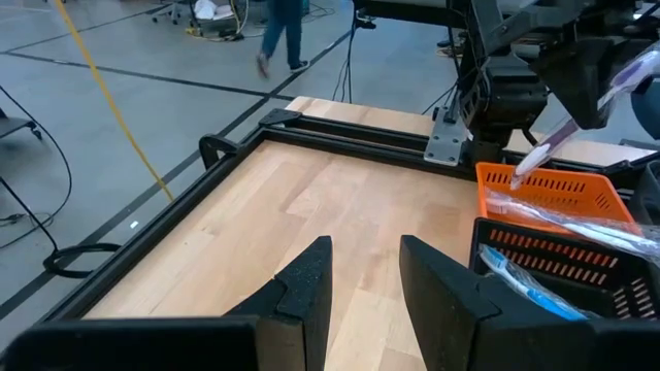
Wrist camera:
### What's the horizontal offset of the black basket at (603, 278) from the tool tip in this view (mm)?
260 mm to the right

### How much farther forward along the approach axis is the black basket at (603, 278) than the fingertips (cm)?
~18.4 cm

